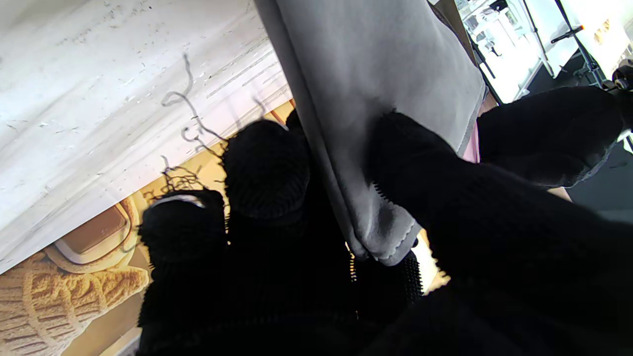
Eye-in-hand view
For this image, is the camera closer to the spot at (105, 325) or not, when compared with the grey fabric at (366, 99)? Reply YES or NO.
NO
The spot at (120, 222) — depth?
47 centimeters
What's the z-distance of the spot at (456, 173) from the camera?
7 centimeters
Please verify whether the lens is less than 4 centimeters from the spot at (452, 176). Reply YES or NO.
NO
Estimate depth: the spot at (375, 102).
10 centimeters
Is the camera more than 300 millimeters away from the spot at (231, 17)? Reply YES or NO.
NO
